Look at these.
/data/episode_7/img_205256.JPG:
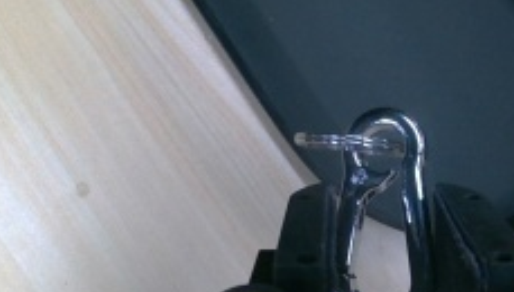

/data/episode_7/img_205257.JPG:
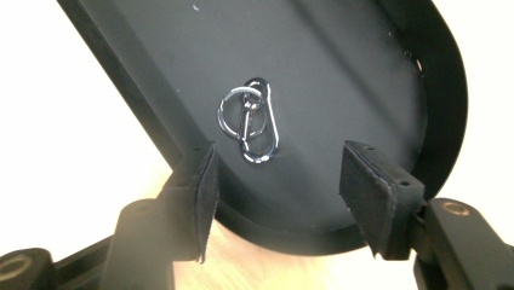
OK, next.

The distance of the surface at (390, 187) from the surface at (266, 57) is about 11 centimetres.
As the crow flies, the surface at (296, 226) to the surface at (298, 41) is 11 centimetres.
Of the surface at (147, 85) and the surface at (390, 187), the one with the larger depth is the surface at (147, 85).
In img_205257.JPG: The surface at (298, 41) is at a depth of 16 centimetres.
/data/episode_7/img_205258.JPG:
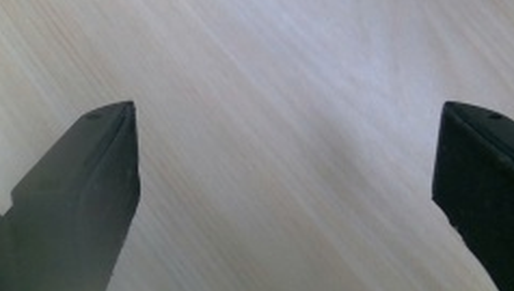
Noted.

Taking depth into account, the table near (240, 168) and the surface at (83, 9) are 8 centimetres apart.
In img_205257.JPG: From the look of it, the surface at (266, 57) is 16 centimetres from the camera.
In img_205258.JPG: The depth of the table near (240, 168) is 16 centimetres.
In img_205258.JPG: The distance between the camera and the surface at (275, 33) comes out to 16 centimetres.
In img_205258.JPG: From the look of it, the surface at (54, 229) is 7 centimetres from the camera.
